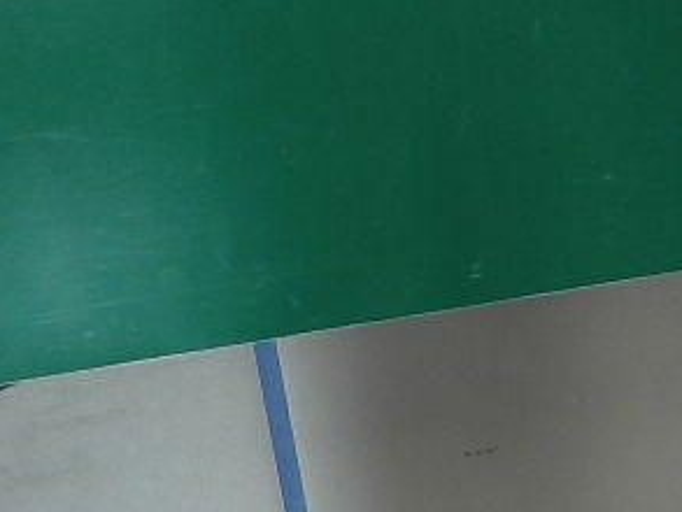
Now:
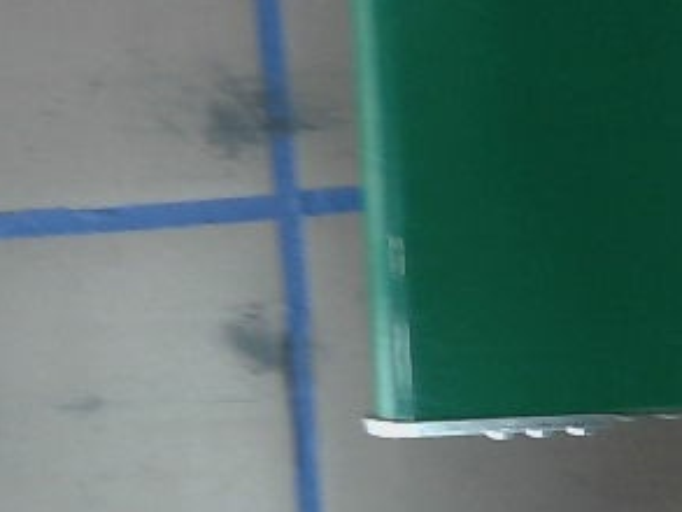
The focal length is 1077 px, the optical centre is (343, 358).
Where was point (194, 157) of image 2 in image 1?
out of view
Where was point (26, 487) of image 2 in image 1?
out of view
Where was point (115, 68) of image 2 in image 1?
out of view
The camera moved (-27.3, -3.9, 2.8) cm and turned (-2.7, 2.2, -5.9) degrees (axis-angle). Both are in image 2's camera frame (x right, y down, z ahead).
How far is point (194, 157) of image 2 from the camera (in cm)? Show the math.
Same point in image 1: out of view, so can't triangulate
Depth: about 42.2 cm
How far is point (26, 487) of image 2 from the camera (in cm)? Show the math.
Same point in image 1: out of view, so can't triangulate
Depth: about 44.4 cm
